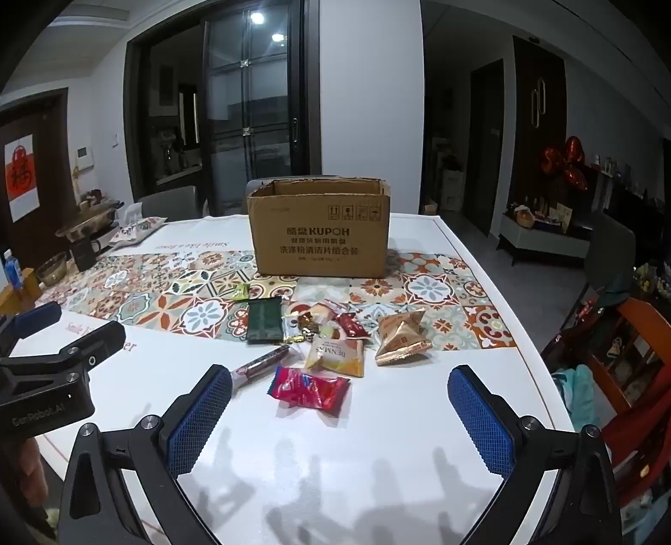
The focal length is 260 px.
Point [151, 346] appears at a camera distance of 1.0ft.
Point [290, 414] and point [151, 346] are 0.8ft apart.
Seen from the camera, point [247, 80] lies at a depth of 4.3ft.
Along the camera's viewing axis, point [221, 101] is 4.5ft out.
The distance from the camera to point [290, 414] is 0.8ft.
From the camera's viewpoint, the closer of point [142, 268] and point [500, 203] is point [142, 268].
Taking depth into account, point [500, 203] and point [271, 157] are 7.3ft apart.
